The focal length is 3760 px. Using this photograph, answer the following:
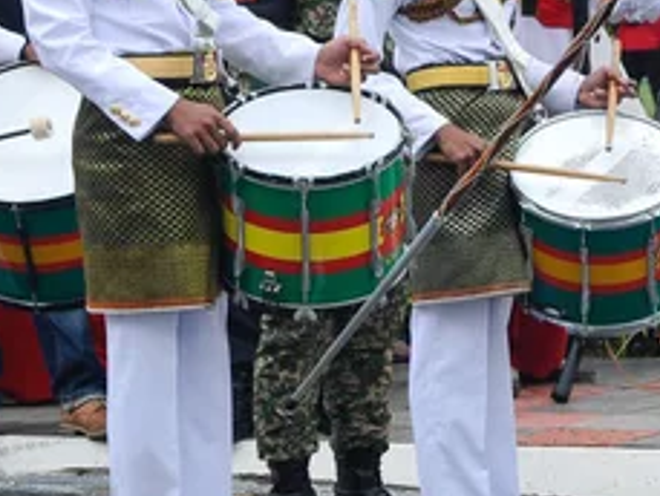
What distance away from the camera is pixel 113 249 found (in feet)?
32.5

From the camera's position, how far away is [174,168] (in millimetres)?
9889

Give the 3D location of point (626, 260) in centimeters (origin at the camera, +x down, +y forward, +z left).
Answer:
(3, 1020, -80)

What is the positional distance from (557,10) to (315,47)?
3.88 meters

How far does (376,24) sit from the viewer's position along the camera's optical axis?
34.8ft

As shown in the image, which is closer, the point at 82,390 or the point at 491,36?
the point at 491,36

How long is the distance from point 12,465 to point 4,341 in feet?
4.11

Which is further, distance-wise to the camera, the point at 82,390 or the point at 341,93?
the point at 82,390

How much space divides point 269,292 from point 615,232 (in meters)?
0.97

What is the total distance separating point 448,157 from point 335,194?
30.1 inches

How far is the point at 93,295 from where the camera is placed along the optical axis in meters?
9.99

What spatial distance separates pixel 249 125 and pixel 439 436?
1.18 meters

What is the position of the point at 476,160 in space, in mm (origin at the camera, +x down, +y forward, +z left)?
(-240, 10302, -402)

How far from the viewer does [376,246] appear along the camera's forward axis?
10004 mm

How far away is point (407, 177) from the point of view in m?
10.2

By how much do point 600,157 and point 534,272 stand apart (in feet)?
1.30

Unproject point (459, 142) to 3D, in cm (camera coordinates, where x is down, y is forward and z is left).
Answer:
(-29, 1050, -36)

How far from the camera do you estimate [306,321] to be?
11.8m

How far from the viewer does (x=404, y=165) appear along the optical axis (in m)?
10.2

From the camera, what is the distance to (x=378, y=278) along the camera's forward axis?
10014mm

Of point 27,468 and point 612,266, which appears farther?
point 27,468
